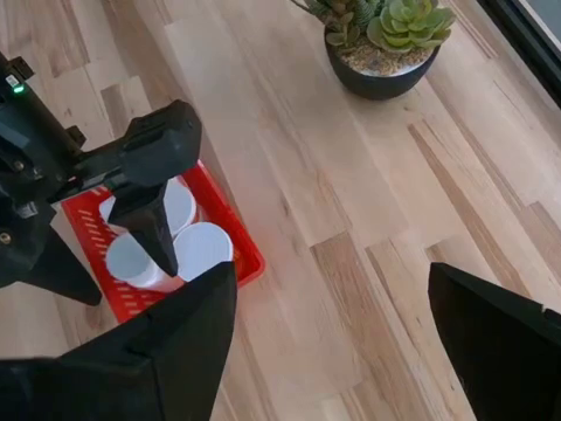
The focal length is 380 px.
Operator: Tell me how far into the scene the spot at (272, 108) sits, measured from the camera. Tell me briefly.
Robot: Roughly 0.384 meters.
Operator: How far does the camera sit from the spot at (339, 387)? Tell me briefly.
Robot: Its depth is about 0.303 meters.
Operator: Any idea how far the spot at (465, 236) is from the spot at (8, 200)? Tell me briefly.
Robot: Just about 0.322 meters.
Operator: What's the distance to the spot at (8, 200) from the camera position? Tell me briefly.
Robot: The depth is 0.175 meters.
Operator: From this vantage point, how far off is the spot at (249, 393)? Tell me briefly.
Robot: Somewhere near 0.310 meters.
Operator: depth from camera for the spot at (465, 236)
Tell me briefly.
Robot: Close to 0.324 meters.
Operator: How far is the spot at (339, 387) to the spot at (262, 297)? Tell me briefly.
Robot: Around 0.097 meters.
